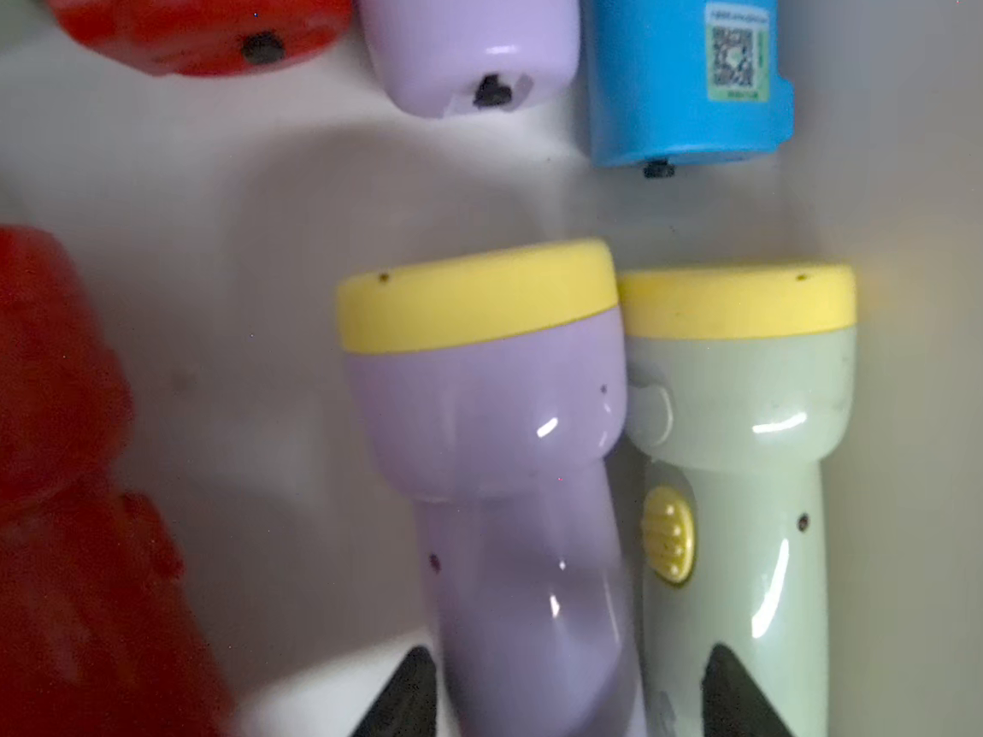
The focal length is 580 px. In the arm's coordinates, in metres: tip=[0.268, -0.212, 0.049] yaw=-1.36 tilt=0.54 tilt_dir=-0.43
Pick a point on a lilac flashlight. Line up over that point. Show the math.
Lilac flashlight: pixel (520, 536)
Spot straight below the gripper: (566, 670)
Gap right in the picture ≈ -0.008 m
Gap up in the picture ≈ 0.023 m
Picture right, in the arm's axes = (cos(yaw), sin(yaw)) = (cos(-1.36), sin(-1.36)) = (0.209, -0.978)
Picture up, in the arm's axes = (-sin(yaw), cos(yaw)) = (0.978, 0.209)
Move = gap right · picture right + gap up · picture up = -0.008 · (0.209, -0.978) + 0.023 · (0.978, 0.209) = (0.021, 0.013) m
Target = tip + move = (0.268, -0.212) + (0.021, 0.013) = (0.289, -0.199) m
Distance to move = √(0.021² + 0.013²) = 0.025 m
Lined up before the move (within 0.02 m)? 0.025 ≥ 0.02, so no
